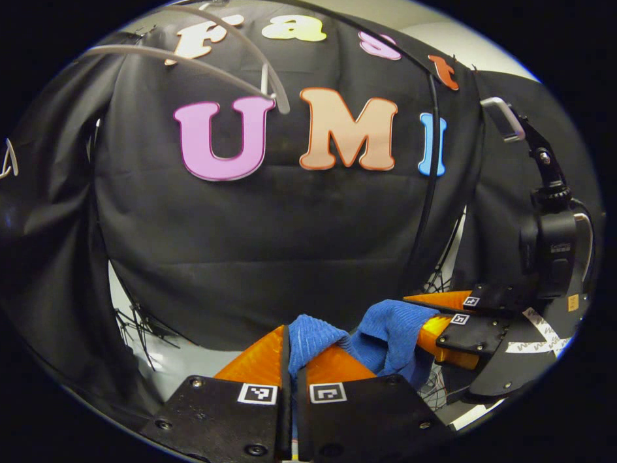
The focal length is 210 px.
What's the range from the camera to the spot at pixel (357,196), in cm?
approx. 63.4 cm
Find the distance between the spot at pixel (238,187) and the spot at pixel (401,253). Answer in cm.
approx. 61.5 cm
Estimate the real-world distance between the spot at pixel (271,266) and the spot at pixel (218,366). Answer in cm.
approx. 62.5 cm
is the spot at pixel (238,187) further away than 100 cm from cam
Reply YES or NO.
NO
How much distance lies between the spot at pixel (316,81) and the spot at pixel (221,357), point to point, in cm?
approx. 125.5 cm
